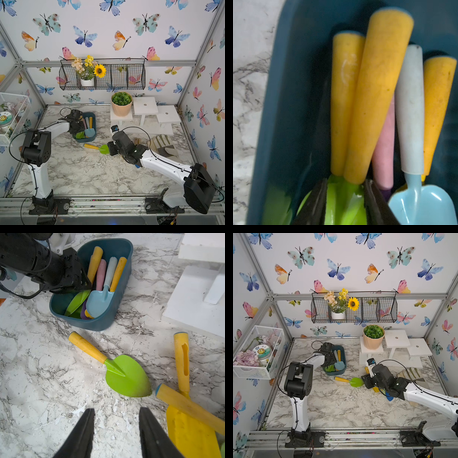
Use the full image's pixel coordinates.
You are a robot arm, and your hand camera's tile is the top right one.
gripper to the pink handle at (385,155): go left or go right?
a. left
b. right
b
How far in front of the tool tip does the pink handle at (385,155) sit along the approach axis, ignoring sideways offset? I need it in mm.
14 mm
